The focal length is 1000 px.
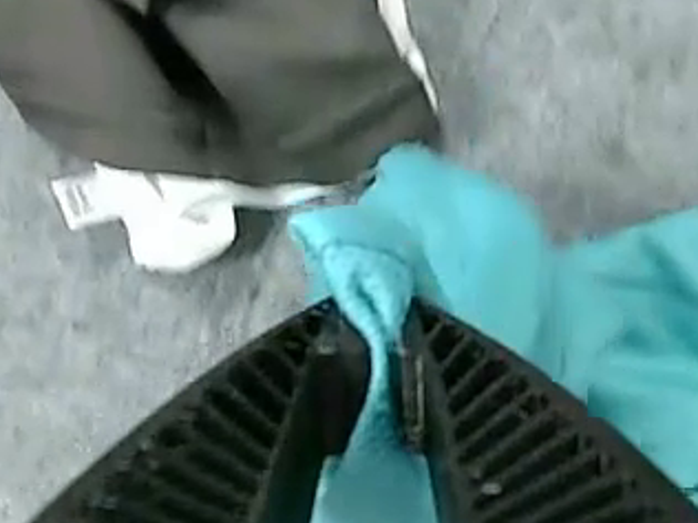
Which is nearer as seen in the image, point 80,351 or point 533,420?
point 533,420

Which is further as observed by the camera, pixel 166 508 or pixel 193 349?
pixel 193 349

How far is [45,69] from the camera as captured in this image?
27.3 centimetres

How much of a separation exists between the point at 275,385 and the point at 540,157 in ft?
0.594

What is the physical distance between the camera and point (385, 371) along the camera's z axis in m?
0.131

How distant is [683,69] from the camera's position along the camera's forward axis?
11.17 inches

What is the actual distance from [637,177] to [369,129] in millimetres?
81

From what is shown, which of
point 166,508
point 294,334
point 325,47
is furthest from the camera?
point 325,47

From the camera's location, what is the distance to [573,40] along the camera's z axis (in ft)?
0.950

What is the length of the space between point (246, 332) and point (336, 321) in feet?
0.517

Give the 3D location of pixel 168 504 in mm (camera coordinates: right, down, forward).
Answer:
(-16, 22, 97)

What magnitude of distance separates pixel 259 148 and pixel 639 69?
11.3 cm

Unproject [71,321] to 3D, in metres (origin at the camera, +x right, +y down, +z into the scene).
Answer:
(-0.078, 0.016, 0.296)

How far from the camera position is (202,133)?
0.885 feet

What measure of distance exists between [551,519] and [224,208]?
0.686 feet

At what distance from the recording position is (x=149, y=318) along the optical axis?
0.293m

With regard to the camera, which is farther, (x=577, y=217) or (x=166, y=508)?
(x=577, y=217)

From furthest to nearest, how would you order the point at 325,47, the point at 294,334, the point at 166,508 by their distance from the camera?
the point at 325,47, the point at 294,334, the point at 166,508

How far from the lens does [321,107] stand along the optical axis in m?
0.256

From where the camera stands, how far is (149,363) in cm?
29.1

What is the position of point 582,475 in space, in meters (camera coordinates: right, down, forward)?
(0.023, 0.021, 0.099)

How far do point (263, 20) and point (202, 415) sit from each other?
0.163m

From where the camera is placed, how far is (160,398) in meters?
0.290
